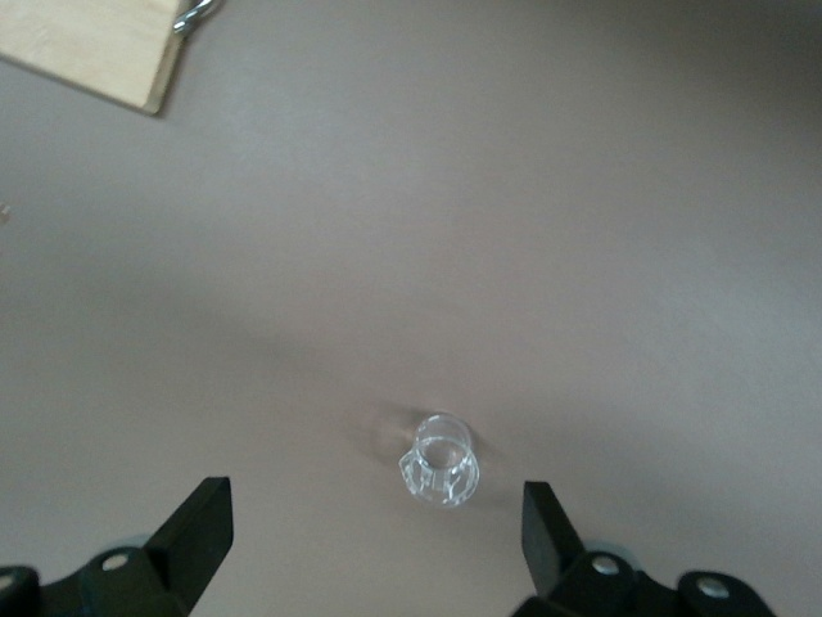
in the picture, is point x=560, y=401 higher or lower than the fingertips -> Point x=560, y=401 is higher in the picture.
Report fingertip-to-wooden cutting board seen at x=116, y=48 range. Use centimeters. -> 37.8 centimeters away.
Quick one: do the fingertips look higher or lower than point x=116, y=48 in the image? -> The fingertips are lower in the image.
